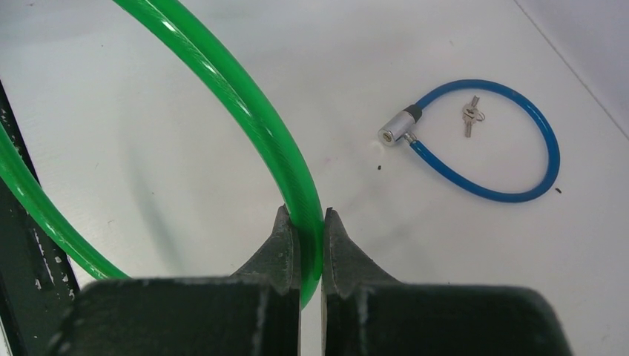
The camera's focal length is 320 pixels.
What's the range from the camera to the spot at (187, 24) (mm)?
85 mm

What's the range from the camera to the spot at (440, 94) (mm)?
416 mm

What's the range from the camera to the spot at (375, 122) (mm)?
388 mm

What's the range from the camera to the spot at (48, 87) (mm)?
318 mm

